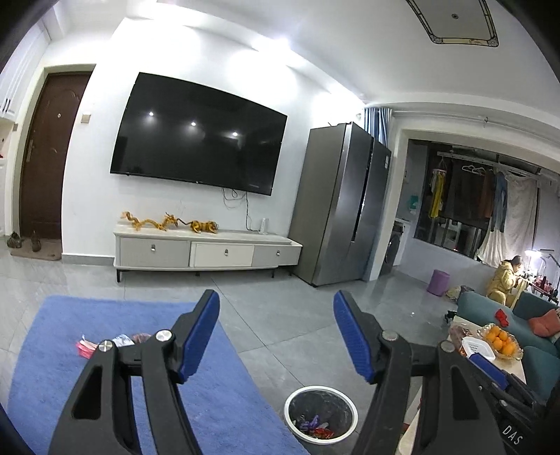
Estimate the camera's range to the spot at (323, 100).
7.7ft.
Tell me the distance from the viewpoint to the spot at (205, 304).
0.3ft.
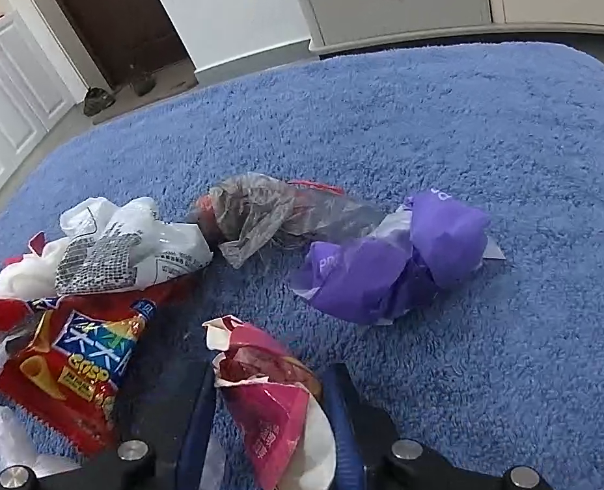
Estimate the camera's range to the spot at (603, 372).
0.3ft.
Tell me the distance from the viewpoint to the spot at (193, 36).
5.1ft.
